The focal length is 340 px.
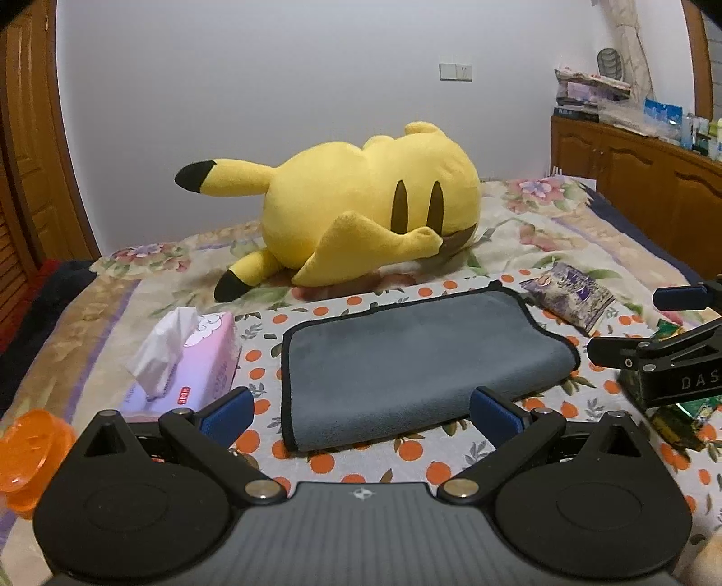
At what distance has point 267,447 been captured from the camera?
11.11 inches

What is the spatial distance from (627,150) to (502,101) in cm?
70.2

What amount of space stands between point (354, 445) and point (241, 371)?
17.1 cm

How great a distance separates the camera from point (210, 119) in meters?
1.237

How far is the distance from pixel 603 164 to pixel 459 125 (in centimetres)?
75.5

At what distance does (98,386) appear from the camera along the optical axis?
0.356 metres

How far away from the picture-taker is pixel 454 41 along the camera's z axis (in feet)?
3.924

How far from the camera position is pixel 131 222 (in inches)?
55.18

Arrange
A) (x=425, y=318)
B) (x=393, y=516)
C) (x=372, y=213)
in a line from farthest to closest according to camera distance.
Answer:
(x=372, y=213)
(x=425, y=318)
(x=393, y=516)

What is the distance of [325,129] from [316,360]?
53.75 inches

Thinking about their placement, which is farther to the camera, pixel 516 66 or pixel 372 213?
pixel 516 66

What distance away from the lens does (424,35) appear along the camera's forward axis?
117.1 centimetres

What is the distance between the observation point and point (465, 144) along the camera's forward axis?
151.6 centimetres

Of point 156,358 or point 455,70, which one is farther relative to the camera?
point 455,70

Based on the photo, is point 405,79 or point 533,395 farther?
point 405,79

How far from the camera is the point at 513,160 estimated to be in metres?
1.587

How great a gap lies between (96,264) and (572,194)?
4.421ft

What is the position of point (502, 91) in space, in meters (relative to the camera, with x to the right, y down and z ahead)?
(0.716, -1.148, 1.360)

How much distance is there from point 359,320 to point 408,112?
138.2cm

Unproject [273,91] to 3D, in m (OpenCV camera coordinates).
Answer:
(-0.413, -0.992, 1.234)

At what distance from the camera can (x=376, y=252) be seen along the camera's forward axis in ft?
1.559

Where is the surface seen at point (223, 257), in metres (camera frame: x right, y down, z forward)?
(-0.317, -0.122, 0.699)

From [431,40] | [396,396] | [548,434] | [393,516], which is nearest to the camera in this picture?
[393,516]
